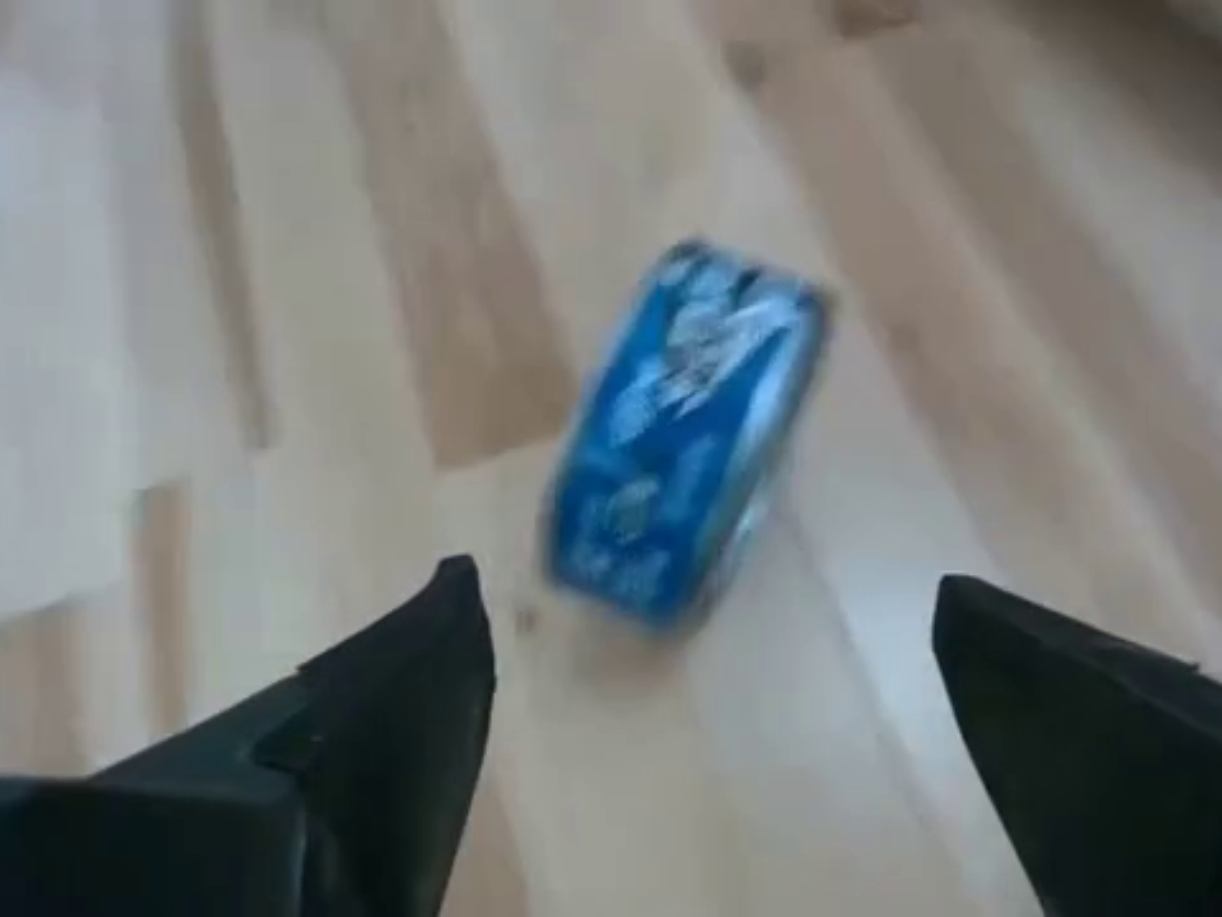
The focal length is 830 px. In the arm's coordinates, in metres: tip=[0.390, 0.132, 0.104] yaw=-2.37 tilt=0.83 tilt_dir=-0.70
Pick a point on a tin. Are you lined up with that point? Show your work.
Tin: pixel (675, 436)
Where the gripper would land if lowered vertically: (739, 730)
Gap right in the picture ≈ -0.010 m
Gap up in the picture ≈ 0.046 m
Picture right, in the arm's axes = (cos(yaw), sin(yaw)) = (cos(-2.37), sin(-2.37)) = (-0.717, -0.697)
Picture up, in the arm's axes = (-sin(yaw), cos(yaw)) = (0.697, -0.717)
Move = gap right * picture right + gap up * picture up = -0.010 * (-0.717, -0.697) + 0.046 * (0.697, -0.717) = (0.039, -0.026) m
New position = tip + move = (0.390, 0.132) + (0.039, -0.026) = (0.429, 0.106) m
Length of the move = sqrt(0.039^2 + (-0.026)^2) = 0.047 m
Lined up (within 0.02 m)? 0.047 >= 0.02, so no
